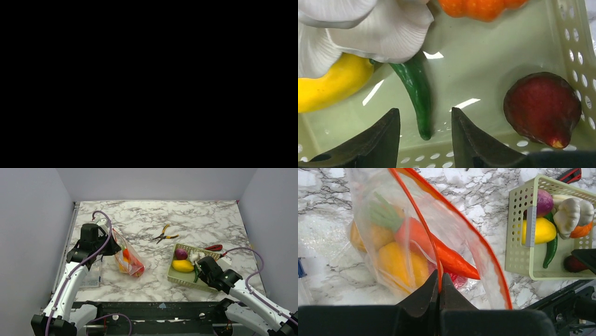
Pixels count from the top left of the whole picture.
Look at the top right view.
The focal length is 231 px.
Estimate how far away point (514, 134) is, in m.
0.194
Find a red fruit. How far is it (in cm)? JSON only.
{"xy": [541, 108], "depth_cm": 14.5}
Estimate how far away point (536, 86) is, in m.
0.151
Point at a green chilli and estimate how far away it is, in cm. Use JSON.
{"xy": [415, 88], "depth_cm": 19.2}
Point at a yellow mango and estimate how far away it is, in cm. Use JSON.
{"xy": [309, 88], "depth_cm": 18.0}
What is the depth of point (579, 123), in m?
0.157
